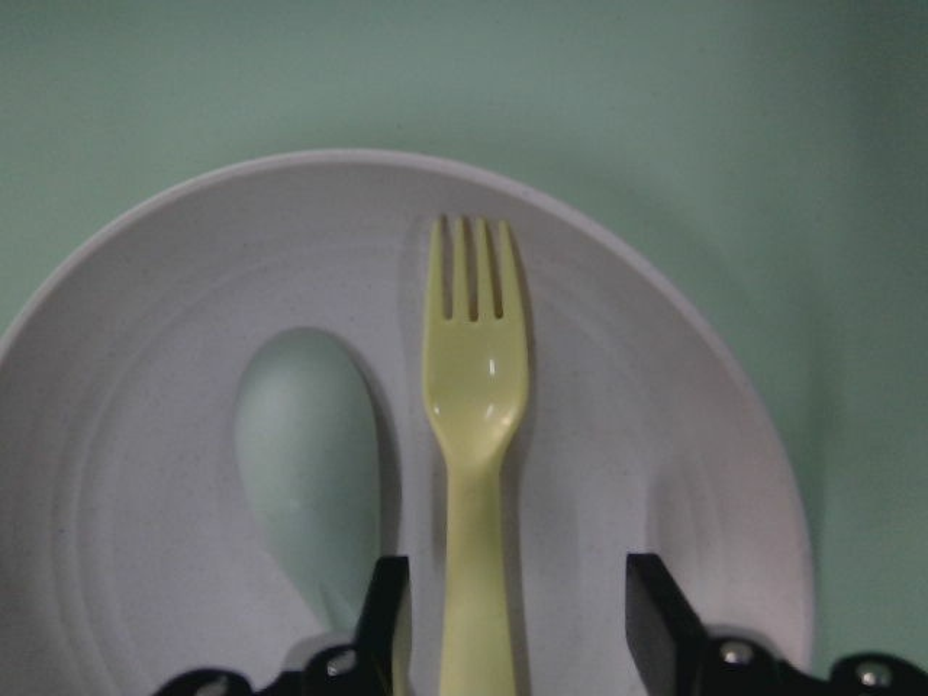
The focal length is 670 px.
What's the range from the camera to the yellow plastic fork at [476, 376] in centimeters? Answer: 15.6 centimetres
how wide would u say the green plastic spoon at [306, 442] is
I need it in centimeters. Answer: 3.2 centimetres
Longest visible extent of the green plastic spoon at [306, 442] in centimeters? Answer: 7.0 centimetres
